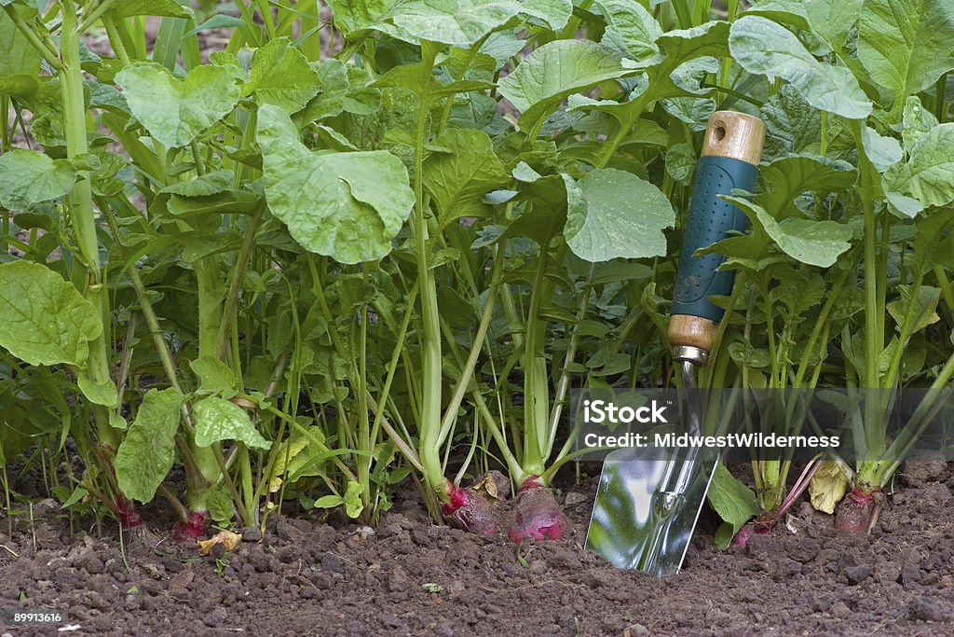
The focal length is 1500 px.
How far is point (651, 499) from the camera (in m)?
0.958
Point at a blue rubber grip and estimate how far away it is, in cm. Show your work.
Position in the image: (709, 233)
Edge pixels: (691, 315), (726, 157)
Span in pixels = sqrt((726 - 691)**2 + (315 - 157)**2) = 162 px
Real span ~ 10.0 cm
Depth = focal length * real span / span in pixels = 1500 * 10.0 / 162 = 92.6 cm
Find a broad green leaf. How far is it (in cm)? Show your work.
Position in the image: (333, 193)
Edge pixels: (259, 144), (394, 235)
Span in pixels = sqrt((394 - 259)**2 + (235 - 144)**2) = 163 px
Real span ~ 8.6 cm
Depth = focal length * real span / span in pixels = 1500 * 8.6 / 163 = 79.1 cm
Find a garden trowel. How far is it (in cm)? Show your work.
Position in the image: (686, 474)
Edge pixels: (636, 565), (740, 115)
Span in pixels = sqrt((740 - 636)**2 + (565 - 115)**2) = 462 px
Real span ~ 28.8 cm
Depth = focal length * real span / span in pixels = 1500 * 28.8 / 462 = 93.5 cm
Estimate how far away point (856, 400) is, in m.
0.939
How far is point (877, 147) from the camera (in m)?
0.823
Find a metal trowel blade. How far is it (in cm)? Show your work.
Position in the image: (647, 508)
Edge pixels: (613, 565), (702, 448)
Span in pixels = sqrt((702 - 613)**2 + (565 - 448)**2) = 147 px
Real span ~ 9.3 cm
Depth = focal length * real span / span in pixels = 1500 * 9.3 / 147 = 94.9 cm
